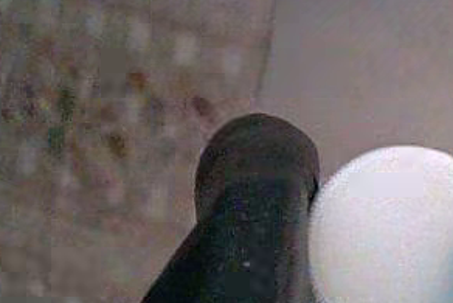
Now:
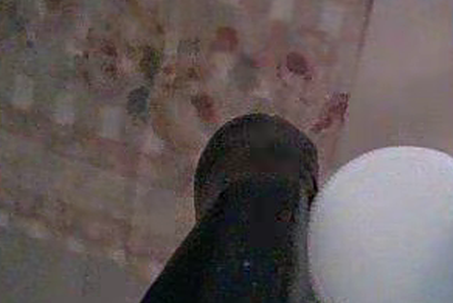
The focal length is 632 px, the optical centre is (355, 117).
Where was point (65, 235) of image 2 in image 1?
out of view
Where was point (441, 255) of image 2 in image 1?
moved
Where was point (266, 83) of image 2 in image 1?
[172, 121]
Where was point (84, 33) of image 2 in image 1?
[4, 75]
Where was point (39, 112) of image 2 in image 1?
out of view
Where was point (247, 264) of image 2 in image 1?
on the gripper
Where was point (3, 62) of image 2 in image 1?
out of view
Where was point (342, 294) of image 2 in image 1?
moved
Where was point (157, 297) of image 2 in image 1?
on the gripper
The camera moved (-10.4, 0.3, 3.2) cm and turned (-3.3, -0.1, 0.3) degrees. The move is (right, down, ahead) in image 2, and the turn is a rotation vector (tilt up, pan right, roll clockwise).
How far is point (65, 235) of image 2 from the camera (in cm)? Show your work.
In image 1: out of view, so can't triangulate
Estimated depth: about 74.4 cm
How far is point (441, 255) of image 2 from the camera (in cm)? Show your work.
In image 1: it moved, so can't triangulate
Estimated depth: about 7.9 cm
